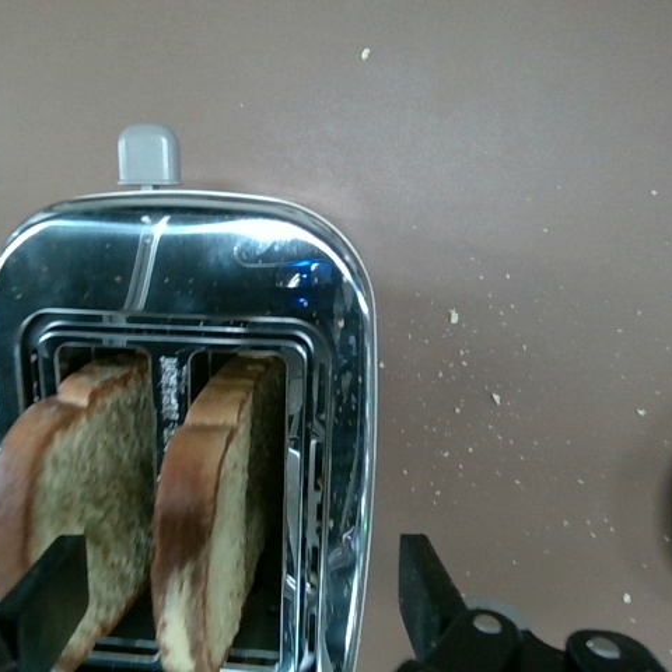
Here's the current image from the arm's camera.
Operator: If the gripper moved sideways into the slice @ 73,468, which side of the gripper, right or left, would trail behind the contact, as the camera sees it?
Robot: right
Operator: With y measured upward from the image's bottom edge, is the y of the slice @ 73,468 less than the y of the toaster @ 182,279?
Robot: yes
Operator: If this photo were flipped top to bottom, would the toaster @ 182,279 appear to the left or right of the slice @ 73,468?
Robot: right
